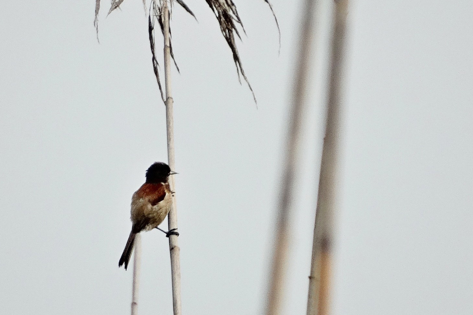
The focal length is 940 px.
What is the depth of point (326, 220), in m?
0.396
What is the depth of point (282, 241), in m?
0.383
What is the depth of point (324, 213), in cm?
39.5
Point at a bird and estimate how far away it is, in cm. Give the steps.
Location: (149, 206)
Opposite edges: (125, 269), (165, 164)
Size in pixels = sqrt((165 - 125)^2 + (269 - 164)^2) = 112 px
Physical size: about 10.2 cm
Depth = focal length * physical size / size in pixels = 940 * 10.2 / 112 = 85.6 cm
